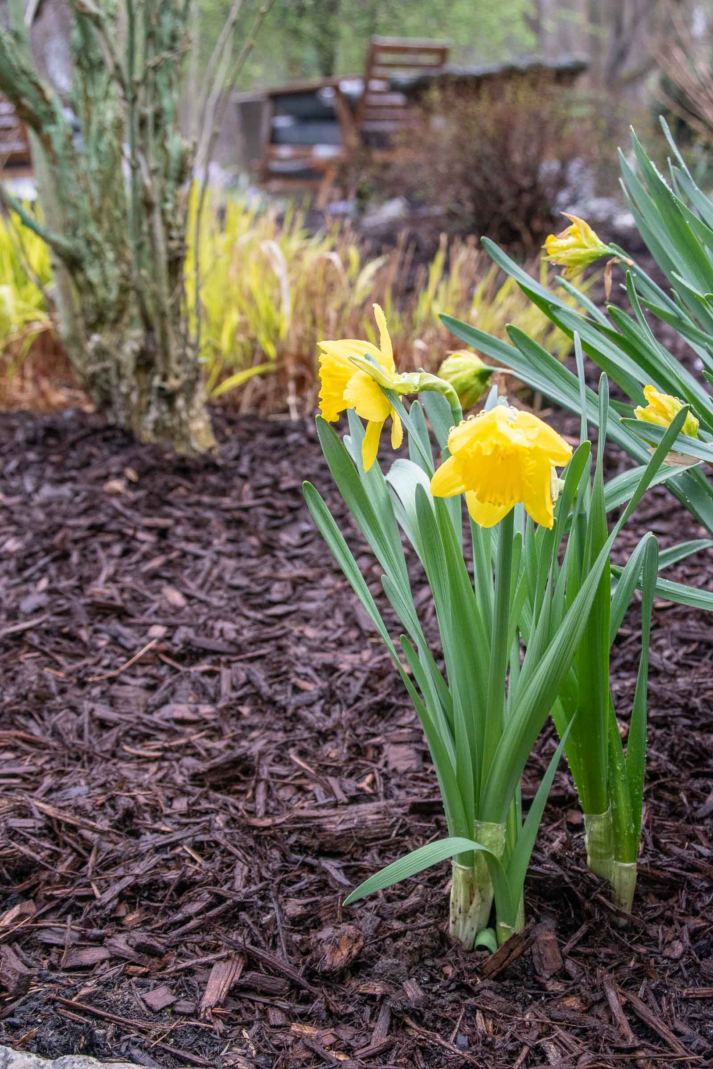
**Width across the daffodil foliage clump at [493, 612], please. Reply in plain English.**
The daffodil foliage clump at [493, 612] has a width of 16.1 cm.

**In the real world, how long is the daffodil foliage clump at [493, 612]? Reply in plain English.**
Physically, the daffodil foliage clump at [493, 612] is about 36.6 cm in length.

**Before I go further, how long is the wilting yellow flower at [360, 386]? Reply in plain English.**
The real-world length of the wilting yellow flower at [360, 386] comes to approximately 8.7 cm.

